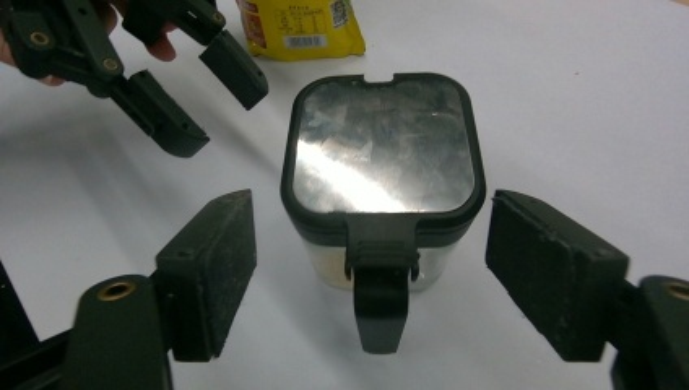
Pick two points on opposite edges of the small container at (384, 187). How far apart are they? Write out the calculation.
Physical size: about 6.4 cm
Edge pixels: (291, 217), (479, 209)
Size in the image = sqrt((479 - 291)^2 + (217 - 209)^2) = 188 px
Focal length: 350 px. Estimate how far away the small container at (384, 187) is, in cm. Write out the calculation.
Distance from the camera = focal length * physical size / size in the image = 350 * 6.4 / 188 = 11.9 cm
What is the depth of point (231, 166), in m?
0.24
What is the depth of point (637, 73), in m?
0.26
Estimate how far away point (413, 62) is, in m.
0.28
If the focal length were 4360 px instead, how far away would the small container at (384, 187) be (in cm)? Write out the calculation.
Distance from the camera = focal length * physical size / size in the image = 4360 * 6.4 / 188 = 148.4 cm
